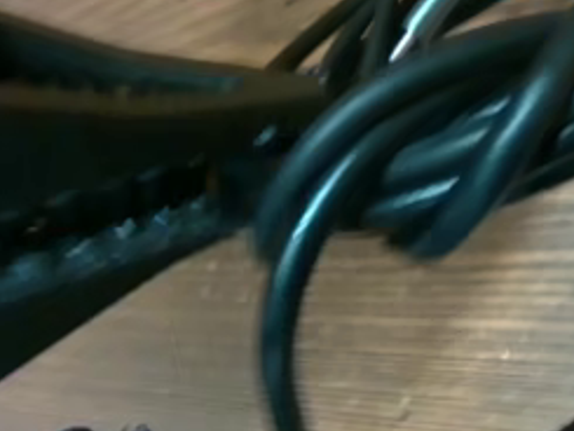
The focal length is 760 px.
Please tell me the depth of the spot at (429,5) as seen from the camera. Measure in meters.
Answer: 0.145m
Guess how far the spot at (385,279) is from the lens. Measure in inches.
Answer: 10.2in
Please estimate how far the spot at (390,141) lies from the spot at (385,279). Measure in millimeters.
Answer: 162mm
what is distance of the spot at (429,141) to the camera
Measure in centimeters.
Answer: 10.5cm
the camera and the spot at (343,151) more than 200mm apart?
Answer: no
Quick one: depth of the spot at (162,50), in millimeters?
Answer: 326mm
